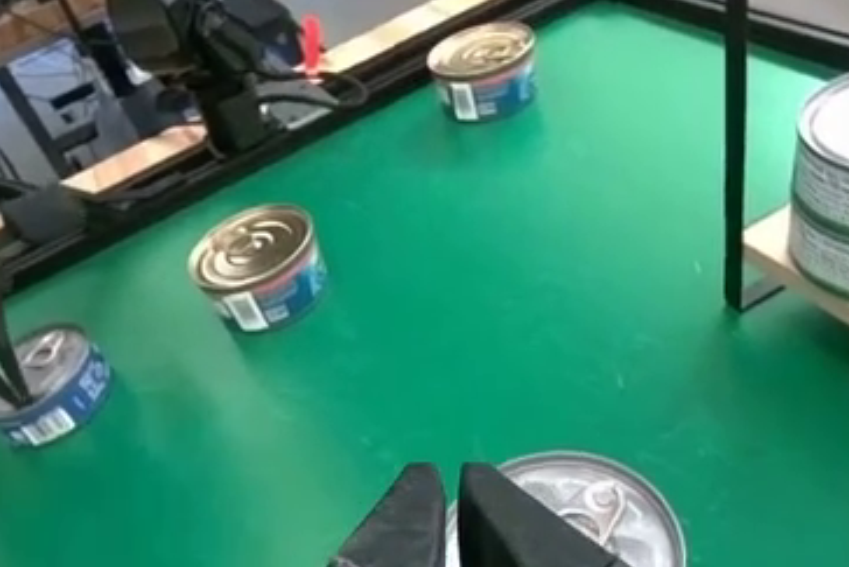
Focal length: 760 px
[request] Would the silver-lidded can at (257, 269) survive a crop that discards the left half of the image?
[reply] no
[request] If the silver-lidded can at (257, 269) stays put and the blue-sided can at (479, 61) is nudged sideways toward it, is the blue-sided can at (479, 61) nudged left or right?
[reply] left
